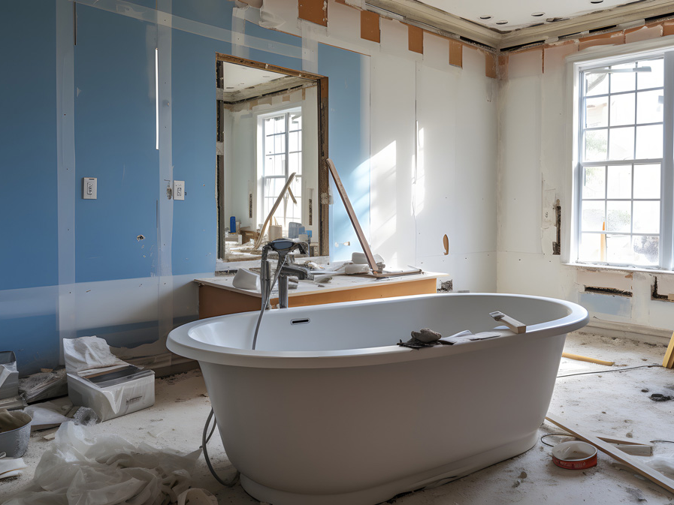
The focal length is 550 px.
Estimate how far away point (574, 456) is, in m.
2.25
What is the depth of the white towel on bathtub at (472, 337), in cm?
200.0
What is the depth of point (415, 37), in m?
4.48
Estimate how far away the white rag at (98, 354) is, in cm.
283.2
